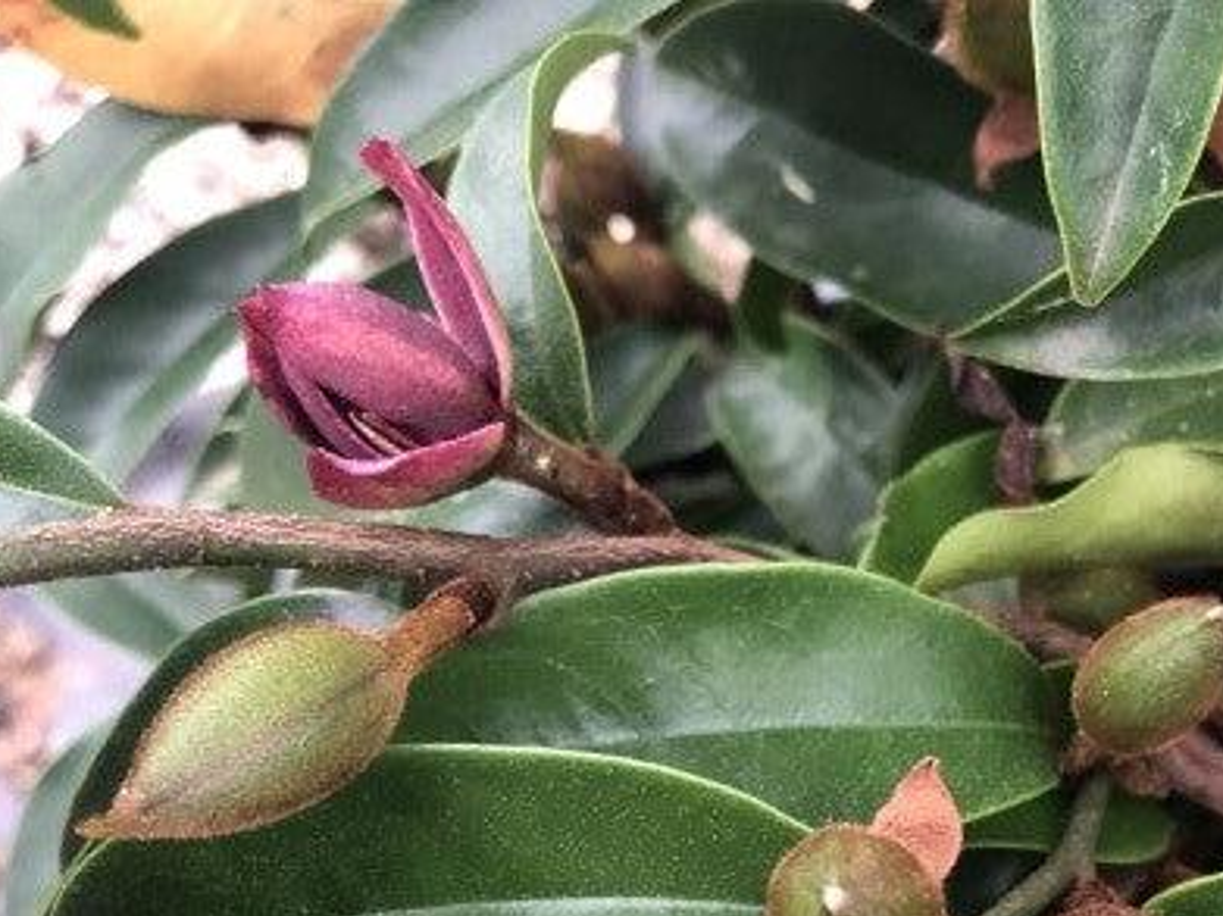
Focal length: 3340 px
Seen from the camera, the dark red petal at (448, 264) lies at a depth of 9 inches.
